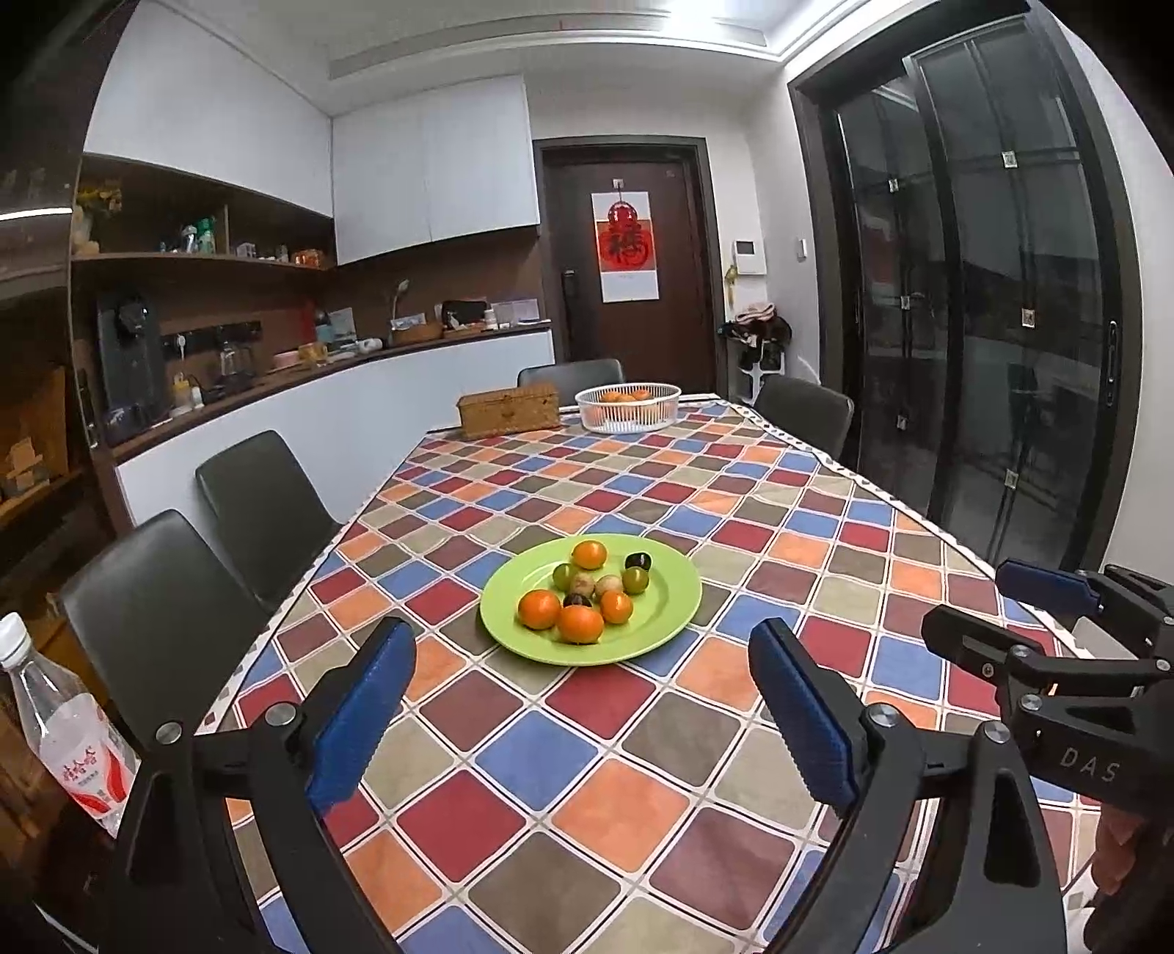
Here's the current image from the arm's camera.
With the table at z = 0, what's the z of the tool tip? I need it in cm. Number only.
19.4
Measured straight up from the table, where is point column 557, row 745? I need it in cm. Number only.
0.0
